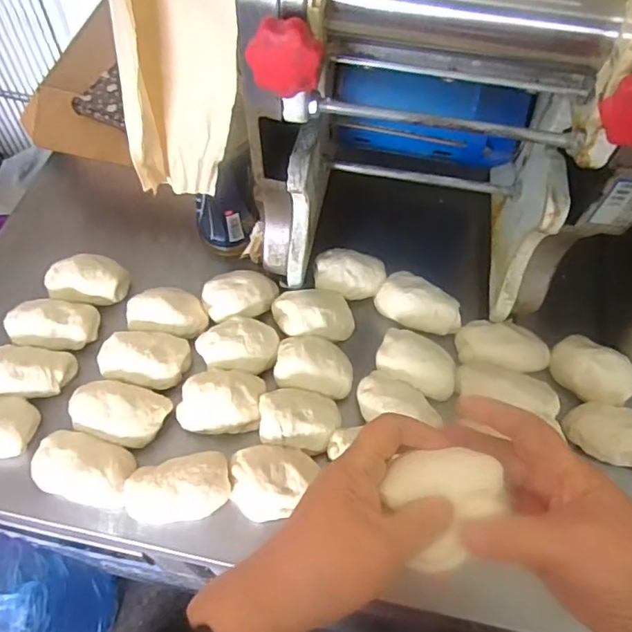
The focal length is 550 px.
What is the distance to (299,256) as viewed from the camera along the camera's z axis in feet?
1.82

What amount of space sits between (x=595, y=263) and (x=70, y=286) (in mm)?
579

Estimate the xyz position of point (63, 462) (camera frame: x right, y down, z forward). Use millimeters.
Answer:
(-213, 124, 465)

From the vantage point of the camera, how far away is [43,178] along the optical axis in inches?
27.65

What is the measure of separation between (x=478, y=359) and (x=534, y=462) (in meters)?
0.25

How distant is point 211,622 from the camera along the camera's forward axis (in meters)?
0.26

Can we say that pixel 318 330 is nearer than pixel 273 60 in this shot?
No

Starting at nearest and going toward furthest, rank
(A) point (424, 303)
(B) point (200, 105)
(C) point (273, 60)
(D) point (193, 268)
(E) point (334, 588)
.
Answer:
(E) point (334, 588)
(C) point (273, 60)
(B) point (200, 105)
(A) point (424, 303)
(D) point (193, 268)

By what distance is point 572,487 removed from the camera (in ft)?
0.92

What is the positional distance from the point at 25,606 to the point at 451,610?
65.3 centimetres

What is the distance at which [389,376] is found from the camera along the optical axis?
20.75 inches

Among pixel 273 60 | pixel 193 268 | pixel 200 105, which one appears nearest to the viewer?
pixel 273 60

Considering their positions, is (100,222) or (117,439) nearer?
(117,439)

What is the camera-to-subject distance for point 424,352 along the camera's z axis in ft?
1.74

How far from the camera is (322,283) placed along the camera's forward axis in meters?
0.59

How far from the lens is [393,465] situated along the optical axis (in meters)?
0.31

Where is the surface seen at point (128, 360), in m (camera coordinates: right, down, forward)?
(-0.177, 0.042, 0.521)

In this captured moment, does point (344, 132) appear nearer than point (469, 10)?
No

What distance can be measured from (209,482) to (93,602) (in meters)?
0.78

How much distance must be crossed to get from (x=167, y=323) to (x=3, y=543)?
56.7 cm

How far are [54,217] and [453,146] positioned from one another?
47.2cm

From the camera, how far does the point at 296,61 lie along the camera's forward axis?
32.1 centimetres

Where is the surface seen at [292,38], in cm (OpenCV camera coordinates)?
(-1.3, -15.7, 31.3)
